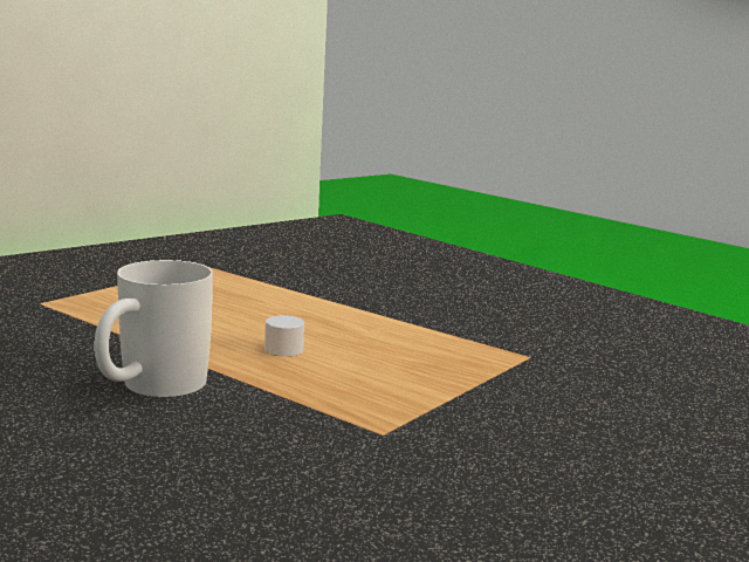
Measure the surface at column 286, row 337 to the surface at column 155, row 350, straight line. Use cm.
13.8
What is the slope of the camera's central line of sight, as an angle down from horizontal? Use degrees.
15
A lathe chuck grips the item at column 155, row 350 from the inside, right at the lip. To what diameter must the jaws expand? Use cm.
6.9
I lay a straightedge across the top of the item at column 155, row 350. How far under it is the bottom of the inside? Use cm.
8.1
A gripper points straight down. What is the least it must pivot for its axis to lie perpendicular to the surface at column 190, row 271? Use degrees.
90
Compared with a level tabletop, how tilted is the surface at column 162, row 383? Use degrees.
84
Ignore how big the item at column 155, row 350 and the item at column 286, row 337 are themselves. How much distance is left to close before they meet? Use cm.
7.0
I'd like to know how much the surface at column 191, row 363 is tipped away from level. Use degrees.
86
